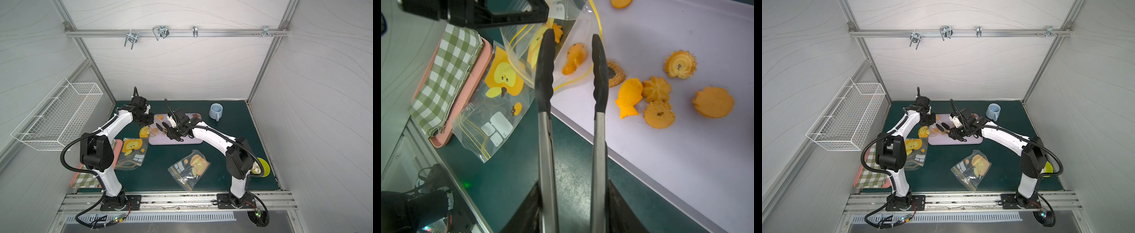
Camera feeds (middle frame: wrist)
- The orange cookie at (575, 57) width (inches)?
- 1.4 in, roughly.
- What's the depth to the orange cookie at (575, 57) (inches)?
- About 10.1 in from the camera.
